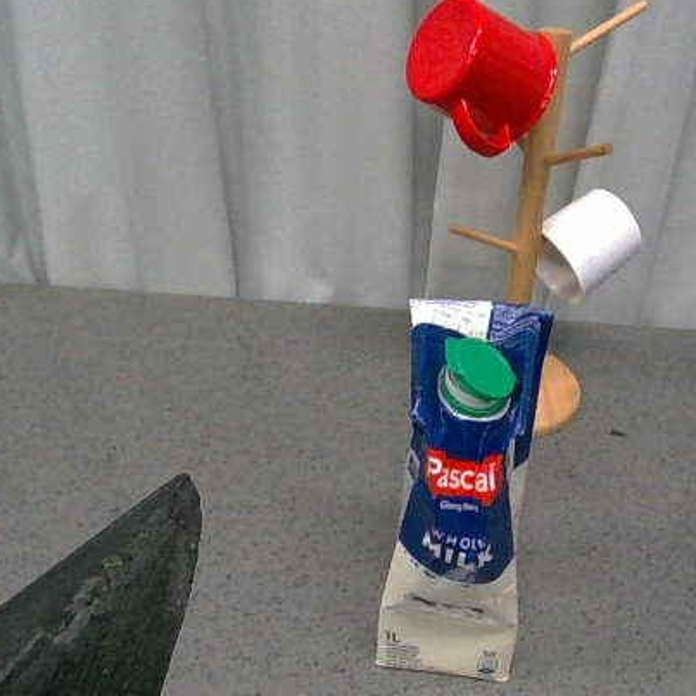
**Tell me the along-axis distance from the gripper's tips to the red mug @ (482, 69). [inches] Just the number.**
14.0

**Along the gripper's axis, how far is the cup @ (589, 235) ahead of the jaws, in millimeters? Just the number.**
418

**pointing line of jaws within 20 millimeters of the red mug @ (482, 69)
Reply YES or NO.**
NO

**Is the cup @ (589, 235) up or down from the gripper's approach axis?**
down

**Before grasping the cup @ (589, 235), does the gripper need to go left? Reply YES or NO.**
NO

